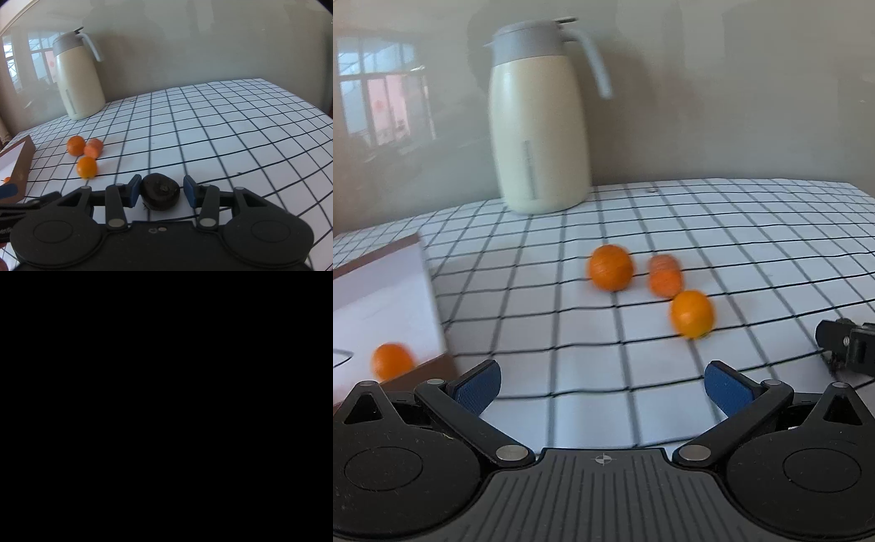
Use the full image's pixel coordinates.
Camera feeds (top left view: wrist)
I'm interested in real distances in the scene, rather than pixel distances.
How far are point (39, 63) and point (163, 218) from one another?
0.658m

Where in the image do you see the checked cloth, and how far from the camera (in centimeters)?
[229, 135], 22.8 centimeters

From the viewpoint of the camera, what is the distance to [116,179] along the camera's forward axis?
197 millimetres

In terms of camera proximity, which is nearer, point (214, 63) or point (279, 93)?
point (279, 93)

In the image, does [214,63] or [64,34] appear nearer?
[64,34]

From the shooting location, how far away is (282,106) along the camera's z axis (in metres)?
0.273

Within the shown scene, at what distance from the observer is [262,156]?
0.579 feet

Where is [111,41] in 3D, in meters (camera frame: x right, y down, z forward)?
(-0.163, -0.320, 0.403)

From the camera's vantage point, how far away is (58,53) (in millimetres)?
308

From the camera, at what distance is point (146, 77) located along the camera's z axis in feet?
1.566

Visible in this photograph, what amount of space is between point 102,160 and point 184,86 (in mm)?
379

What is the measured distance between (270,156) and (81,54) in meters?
0.482

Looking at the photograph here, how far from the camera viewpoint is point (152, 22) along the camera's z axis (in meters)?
0.379

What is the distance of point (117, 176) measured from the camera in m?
0.201

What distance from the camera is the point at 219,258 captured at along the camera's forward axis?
3.8 cm

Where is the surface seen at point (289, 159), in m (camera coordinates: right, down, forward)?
(0.171, 0.023, 0.157)

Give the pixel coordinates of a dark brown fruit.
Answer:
(160, 192)

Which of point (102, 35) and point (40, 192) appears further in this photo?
point (102, 35)

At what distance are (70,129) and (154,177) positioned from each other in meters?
0.357
